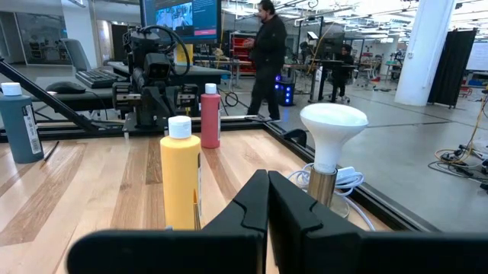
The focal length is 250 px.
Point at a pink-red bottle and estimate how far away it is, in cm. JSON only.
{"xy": [210, 98], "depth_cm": 60.5}
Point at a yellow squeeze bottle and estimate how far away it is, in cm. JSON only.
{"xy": [180, 144], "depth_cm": 29.6}
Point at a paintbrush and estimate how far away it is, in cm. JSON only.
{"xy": [195, 202], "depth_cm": 32.8}
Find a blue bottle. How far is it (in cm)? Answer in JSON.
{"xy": [16, 103], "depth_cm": 47.9}
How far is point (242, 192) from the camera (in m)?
0.082
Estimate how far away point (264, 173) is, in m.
0.102
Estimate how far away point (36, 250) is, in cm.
30.4
